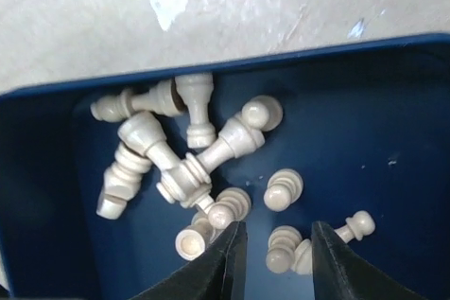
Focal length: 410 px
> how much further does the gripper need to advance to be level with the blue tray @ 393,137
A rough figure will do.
0.05 metres
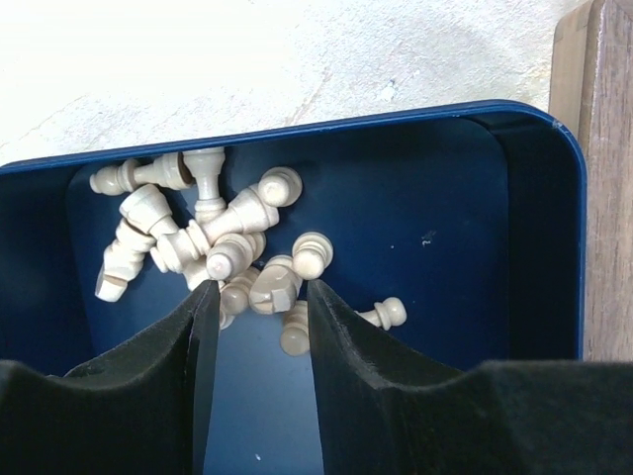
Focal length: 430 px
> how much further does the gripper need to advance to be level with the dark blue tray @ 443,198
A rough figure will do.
0.03 metres
